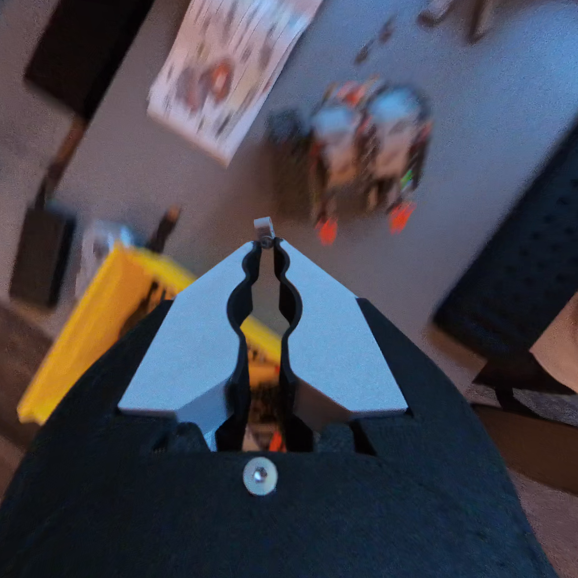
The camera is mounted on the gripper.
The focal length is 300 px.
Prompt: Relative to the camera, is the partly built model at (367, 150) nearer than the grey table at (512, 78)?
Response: yep

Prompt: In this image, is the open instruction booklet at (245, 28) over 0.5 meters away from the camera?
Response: nope

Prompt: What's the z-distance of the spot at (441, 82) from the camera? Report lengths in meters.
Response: 0.335 meters, roughly.

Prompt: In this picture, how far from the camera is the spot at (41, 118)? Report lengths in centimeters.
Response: Depth: 35.8 centimeters.

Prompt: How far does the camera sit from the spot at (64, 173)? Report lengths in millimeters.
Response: 366 millimeters, roughly.

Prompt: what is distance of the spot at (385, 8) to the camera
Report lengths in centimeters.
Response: 32.6 centimeters, roughly.

